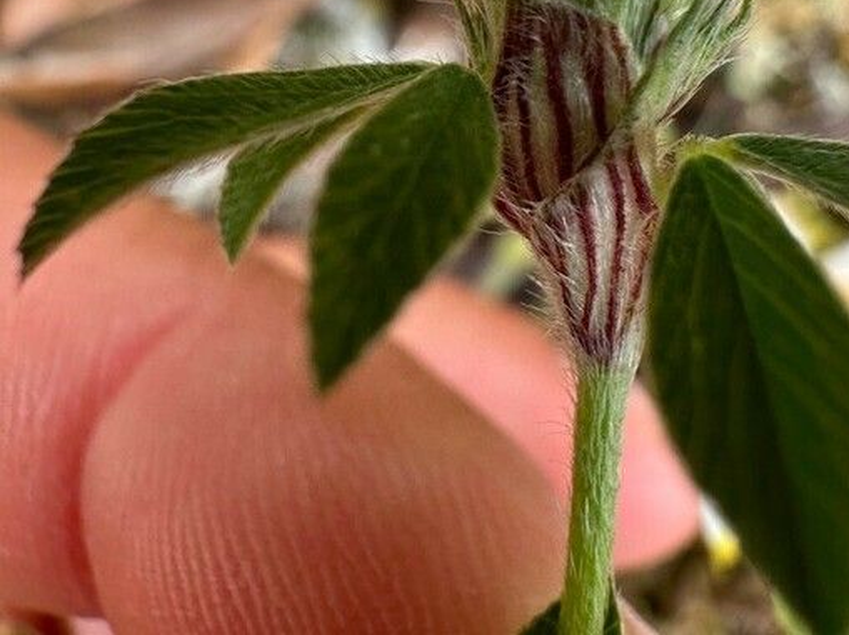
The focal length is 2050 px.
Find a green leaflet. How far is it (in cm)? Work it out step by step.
Pixel: (187, 137)
Opposite edges: (24, 234), (421, 64)
Apparent size = sqrt((421 - 24)^2 + (234 - 64)^2) = 432 px
True size: about 1.1 cm
Depth = focal length * true size / apparent size = 2050 * 1.1 / 432 = 5.2 cm
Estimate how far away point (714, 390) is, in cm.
4.7
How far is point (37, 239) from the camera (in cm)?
5.1
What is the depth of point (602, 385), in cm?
5.6
